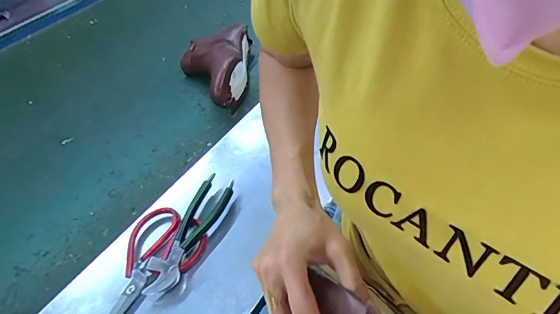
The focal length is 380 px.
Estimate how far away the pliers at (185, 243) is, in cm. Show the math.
Edges: (215, 174), (141, 292)
Physical size across the view ≈ 20.3 cm
Apparent size = sqrt((215 - 141)^2 + (292 - 174)^2) = 139 px
Depth = focal length * physical size / apparent size = 380 * 20.3 / 139 = 55.5 cm
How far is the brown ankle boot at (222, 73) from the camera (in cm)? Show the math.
Edges: (232, 24), (232, 112)
Physical size across the view ≈ 18.6 cm
Apparent size = 112 - 24 = 88 px
Depth = focal length * physical size / apparent size = 380 * 18.6 / 88 = 80.3 cm
